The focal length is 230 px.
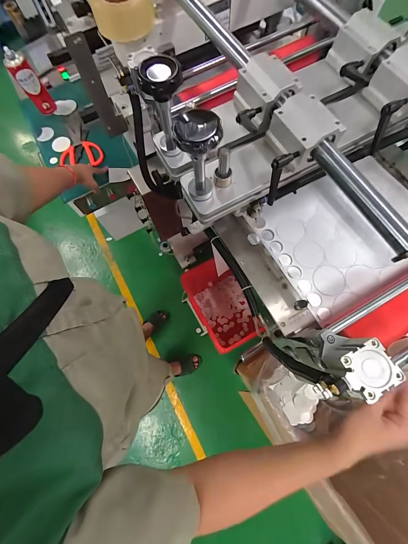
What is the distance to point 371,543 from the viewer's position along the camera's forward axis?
1.856ft

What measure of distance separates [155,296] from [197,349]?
444 mm

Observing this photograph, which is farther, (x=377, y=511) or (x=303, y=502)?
(x=303, y=502)

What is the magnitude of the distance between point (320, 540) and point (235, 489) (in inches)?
58.09

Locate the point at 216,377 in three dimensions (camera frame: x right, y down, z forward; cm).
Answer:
(6.9, 60.6, 131.3)

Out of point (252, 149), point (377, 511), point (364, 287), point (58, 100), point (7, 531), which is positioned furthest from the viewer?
point (58, 100)

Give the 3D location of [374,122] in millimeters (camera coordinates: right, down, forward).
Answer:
(286, -251, 403)

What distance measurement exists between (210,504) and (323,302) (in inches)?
14.87

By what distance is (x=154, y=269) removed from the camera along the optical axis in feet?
5.09

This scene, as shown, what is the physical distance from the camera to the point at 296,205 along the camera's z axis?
0.56m

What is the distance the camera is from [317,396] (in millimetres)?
1131

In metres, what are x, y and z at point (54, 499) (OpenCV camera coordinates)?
(-0.114, 0.174, 0.172)

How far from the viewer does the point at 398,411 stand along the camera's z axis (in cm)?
33.3

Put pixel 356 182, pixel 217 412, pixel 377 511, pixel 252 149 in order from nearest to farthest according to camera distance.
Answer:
1. pixel 356 182
2. pixel 252 149
3. pixel 377 511
4. pixel 217 412

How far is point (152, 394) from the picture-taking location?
0.61 m

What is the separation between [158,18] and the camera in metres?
0.51

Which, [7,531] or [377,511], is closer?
[7,531]

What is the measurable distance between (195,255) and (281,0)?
3.549ft

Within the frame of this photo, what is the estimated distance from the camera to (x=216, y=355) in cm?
133.2

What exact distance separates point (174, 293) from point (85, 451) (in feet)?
4.32

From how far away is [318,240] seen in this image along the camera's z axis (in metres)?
0.52

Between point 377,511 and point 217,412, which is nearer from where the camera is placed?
point 377,511

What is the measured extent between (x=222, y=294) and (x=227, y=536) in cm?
141.3
